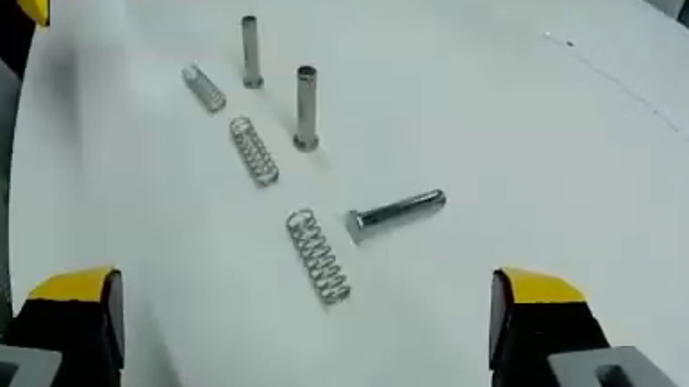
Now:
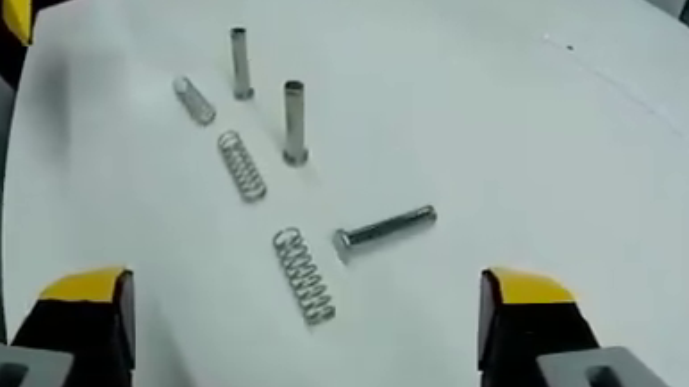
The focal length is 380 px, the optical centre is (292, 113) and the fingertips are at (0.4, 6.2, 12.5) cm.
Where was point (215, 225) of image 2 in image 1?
[226, 210]
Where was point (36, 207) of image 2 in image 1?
[45, 194]
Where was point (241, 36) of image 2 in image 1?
[252, 24]
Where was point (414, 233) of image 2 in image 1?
[424, 216]
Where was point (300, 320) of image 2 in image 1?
[316, 299]
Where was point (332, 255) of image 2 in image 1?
[345, 236]
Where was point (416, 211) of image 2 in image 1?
[426, 194]
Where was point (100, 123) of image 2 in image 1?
[109, 112]
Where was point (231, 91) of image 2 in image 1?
[240, 79]
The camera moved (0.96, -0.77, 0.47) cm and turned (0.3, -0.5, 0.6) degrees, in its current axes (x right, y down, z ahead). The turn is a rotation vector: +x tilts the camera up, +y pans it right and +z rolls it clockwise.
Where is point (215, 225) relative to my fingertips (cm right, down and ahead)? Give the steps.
In image 1: (226, 210)
Lens distortion: too large to triangulate
Depth by eye ≈ 20.8 cm
Right of the camera ≈ -4.4 cm
Down from the camera ≈ 6.5 cm
Offset = (right, down, depth) - fingertips = (-4.4, 6.5, 20.8) - (0.4, 6.2, 12.5) = (-4.8, 0.3, 8.3) cm
Between the fingers? no
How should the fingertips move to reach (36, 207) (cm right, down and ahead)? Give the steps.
In image 1: (45, 194)
Lens distortion: too large to triangulate
Depth by eye ≈ 21.0 cm
Right of the camera ≈ -17.5 cm
Down from the camera ≈ 6.5 cm
Offset = (right, down, depth) - fingertips = (-17.5, 6.5, 21.0) - (0.4, 6.2, 12.5) = (-17.9, 0.3, 8.5) cm
Between the fingers? no
